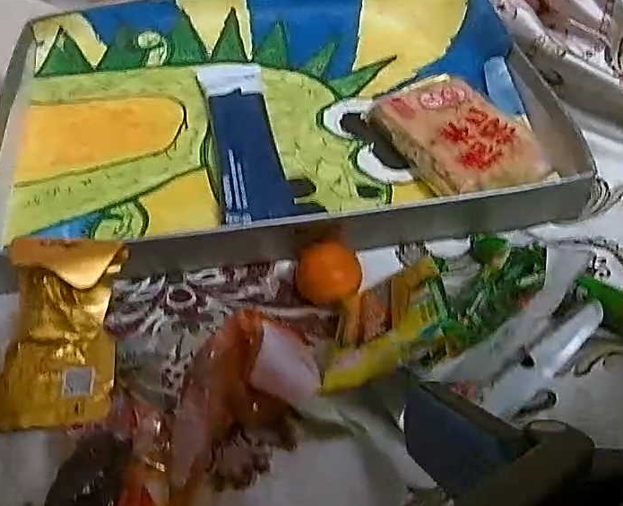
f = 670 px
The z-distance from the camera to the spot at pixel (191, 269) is 34.8 cm.
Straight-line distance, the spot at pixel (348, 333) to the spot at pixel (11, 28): 36.8 cm.
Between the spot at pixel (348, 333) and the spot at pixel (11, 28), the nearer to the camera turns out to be the spot at pixel (348, 333).
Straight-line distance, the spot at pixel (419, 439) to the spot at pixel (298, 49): 40.4 cm.
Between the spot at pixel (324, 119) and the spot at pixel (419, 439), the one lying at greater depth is the spot at pixel (324, 119).
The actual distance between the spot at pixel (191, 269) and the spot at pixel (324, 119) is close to 15.0 cm.
